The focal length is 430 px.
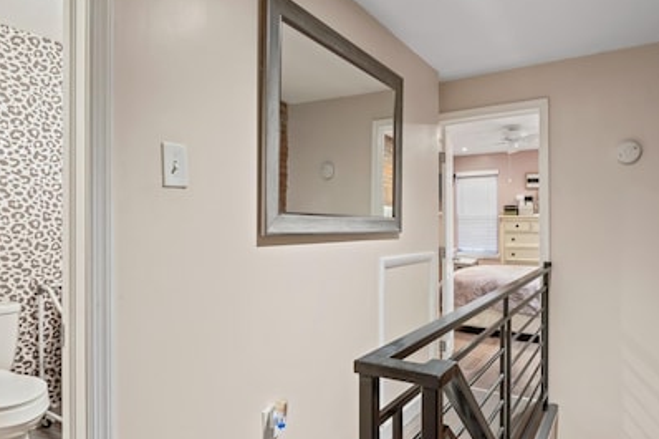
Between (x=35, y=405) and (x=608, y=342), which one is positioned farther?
(x=608, y=342)

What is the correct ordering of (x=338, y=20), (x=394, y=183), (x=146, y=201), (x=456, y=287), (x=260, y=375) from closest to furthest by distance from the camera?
(x=146, y=201), (x=260, y=375), (x=338, y=20), (x=394, y=183), (x=456, y=287)

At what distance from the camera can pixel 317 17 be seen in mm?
1921

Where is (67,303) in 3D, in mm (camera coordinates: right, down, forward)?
(-691, 227, 1175)

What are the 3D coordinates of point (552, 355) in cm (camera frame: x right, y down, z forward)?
(150, 91, 276)

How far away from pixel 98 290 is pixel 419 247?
207 centimetres

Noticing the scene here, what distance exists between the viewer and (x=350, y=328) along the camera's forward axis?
83.1 inches

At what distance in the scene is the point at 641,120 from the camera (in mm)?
2530

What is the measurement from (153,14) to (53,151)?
6.63 feet

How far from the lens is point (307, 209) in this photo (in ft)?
6.14

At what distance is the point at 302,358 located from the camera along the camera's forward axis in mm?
1813

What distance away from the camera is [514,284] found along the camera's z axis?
1.95 meters

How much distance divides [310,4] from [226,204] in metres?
0.99

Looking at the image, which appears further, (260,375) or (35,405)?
(35,405)

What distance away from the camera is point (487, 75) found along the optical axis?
10.1 feet

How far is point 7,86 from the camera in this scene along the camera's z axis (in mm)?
2678

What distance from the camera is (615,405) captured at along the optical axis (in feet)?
8.35

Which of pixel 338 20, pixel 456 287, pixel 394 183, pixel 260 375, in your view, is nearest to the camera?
pixel 260 375

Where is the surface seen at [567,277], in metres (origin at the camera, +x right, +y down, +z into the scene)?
(1.57, 0.39, 2.74)

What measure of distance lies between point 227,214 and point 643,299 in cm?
251

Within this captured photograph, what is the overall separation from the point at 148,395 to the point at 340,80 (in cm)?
156

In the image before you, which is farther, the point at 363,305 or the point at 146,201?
the point at 363,305

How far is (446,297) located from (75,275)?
8.72ft
